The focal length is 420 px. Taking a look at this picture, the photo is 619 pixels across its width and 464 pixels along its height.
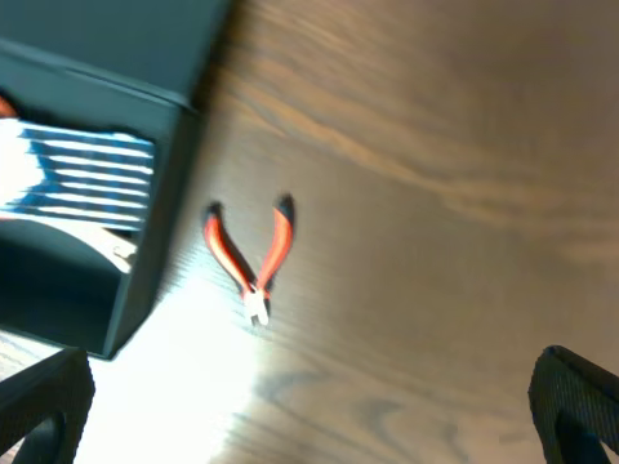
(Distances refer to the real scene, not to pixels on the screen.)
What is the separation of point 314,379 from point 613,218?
29.1 cm

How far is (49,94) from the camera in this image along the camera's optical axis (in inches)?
12.72

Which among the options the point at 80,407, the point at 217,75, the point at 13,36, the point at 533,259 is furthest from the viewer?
the point at 533,259

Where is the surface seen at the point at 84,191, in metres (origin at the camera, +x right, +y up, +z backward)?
(-0.175, 0.032, -0.316)

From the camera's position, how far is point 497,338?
37.7 cm

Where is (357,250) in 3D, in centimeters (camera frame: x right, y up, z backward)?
(4.1, -1.6, -35.8)

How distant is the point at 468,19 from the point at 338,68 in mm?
108

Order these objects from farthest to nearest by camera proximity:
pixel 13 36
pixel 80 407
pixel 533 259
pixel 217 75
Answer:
pixel 533 259
pixel 217 75
pixel 13 36
pixel 80 407

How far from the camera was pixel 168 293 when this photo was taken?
35.8 cm

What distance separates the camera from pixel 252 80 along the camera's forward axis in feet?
1.087

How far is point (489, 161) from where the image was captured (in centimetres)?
35.1

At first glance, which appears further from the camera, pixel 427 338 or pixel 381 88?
pixel 427 338

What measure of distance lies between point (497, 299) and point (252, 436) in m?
0.252

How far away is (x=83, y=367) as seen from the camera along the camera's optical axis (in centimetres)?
8.2

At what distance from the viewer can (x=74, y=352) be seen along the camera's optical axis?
0.086 meters

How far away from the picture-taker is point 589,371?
0.257 ft

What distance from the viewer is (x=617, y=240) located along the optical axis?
0.366 metres

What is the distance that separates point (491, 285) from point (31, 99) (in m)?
0.413

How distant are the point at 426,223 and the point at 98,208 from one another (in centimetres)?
26.6

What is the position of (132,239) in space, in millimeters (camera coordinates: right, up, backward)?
(-145, -6, -335)

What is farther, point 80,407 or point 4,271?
point 4,271

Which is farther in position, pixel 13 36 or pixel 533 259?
pixel 533 259

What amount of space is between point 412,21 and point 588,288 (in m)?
0.272
